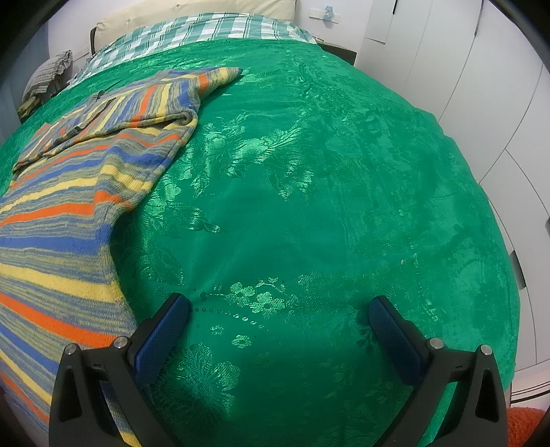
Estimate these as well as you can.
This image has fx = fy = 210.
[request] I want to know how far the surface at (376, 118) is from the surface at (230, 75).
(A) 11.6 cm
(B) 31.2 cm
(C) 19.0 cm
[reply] C
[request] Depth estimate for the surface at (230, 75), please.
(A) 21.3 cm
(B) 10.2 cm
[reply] A
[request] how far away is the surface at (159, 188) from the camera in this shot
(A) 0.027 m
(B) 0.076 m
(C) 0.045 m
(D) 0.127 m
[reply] D
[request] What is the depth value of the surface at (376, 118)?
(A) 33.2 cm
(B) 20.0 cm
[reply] B
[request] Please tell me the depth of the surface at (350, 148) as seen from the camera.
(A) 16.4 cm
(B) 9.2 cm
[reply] A
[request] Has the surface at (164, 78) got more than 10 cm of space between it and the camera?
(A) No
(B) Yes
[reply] B
